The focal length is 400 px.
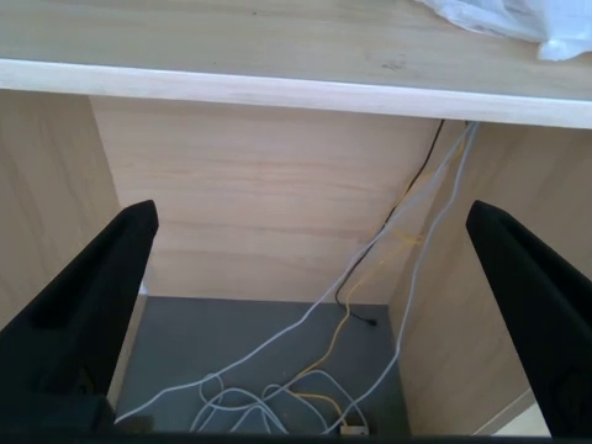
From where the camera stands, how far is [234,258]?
3.689 ft

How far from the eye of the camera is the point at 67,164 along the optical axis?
717 millimetres

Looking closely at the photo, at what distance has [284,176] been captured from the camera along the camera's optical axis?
931 millimetres

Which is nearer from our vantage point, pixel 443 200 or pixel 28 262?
pixel 28 262

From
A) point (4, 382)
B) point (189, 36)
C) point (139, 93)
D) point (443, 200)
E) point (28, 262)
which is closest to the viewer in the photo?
point (4, 382)

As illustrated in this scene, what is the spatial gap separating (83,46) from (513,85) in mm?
280

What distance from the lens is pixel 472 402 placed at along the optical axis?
78.5cm

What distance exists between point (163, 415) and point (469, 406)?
72.7 cm

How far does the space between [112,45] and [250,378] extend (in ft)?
3.25

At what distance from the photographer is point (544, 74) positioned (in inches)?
11.02

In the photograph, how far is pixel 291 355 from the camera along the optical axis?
45.04 inches

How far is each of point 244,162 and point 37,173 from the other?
40.4 centimetres

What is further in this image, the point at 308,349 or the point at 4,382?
the point at 308,349

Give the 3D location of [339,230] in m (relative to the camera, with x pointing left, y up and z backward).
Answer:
(-0.113, -0.023, -1.049)

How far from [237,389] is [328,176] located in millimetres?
613

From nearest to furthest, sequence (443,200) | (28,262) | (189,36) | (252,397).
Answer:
(189,36), (28,262), (443,200), (252,397)

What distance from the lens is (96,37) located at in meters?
0.27

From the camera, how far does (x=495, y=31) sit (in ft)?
1.09

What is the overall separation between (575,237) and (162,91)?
1.869 feet

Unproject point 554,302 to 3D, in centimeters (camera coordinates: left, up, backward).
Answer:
(-5.8, -1.8, -9.2)

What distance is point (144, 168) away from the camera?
2.954 ft

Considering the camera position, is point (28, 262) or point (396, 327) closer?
point (28, 262)

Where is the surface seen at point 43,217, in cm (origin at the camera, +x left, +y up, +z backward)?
(41.0, 0.7, -65.0)
